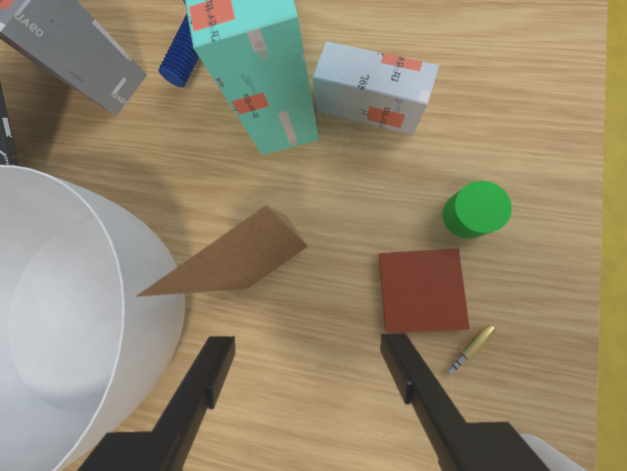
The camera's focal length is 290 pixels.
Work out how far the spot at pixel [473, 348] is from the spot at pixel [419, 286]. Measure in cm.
4.8

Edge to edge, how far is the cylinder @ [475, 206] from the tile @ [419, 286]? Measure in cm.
0.9

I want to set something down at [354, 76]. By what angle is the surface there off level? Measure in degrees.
0

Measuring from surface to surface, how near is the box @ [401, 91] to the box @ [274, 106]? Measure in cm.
0.4

